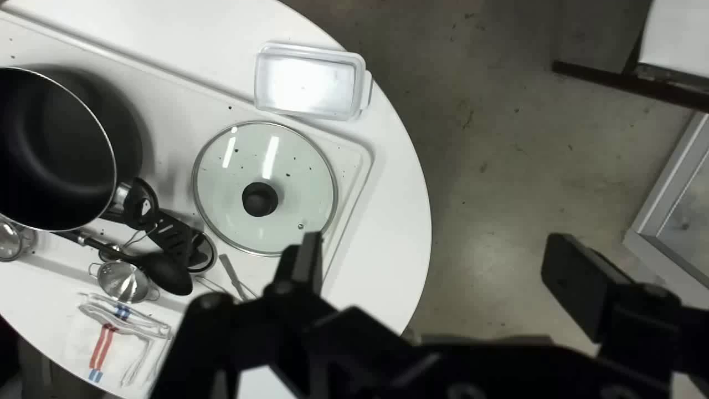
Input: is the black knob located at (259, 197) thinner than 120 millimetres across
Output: yes
